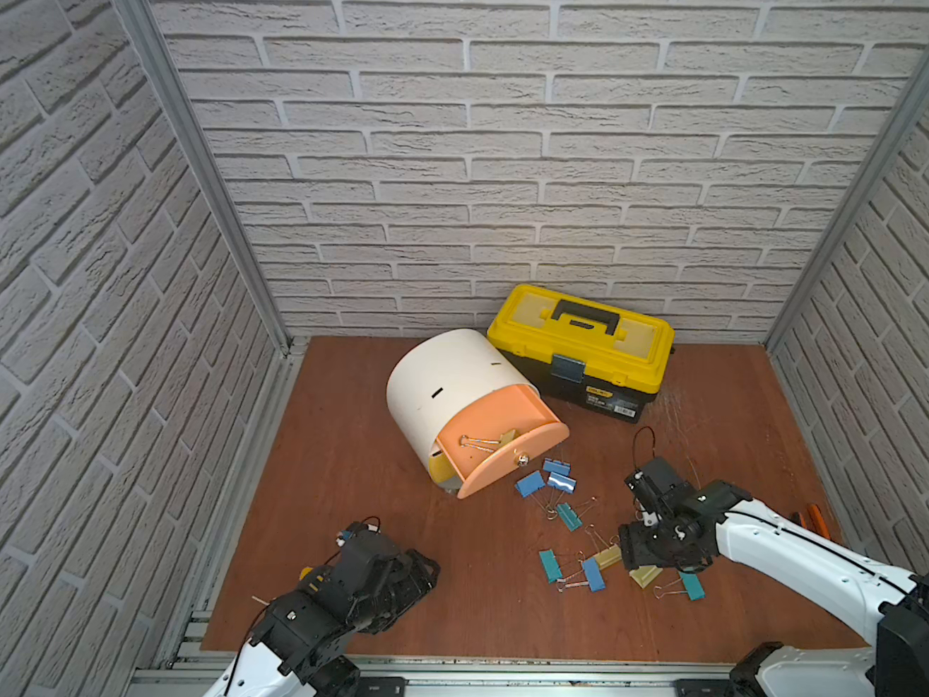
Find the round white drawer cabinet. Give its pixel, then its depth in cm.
(439, 372), 89.6 cm
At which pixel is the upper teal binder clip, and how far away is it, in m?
(569, 515), 0.940 m
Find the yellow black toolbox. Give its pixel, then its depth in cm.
(611, 362), 97.8 cm
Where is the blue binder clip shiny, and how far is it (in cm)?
(564, 483), 97.9 cm
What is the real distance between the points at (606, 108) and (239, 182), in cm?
68.5
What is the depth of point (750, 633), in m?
0.819
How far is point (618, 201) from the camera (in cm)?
99.1
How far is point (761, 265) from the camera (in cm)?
111.0
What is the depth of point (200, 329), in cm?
93.4
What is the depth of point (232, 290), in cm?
105.2
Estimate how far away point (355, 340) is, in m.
1.249
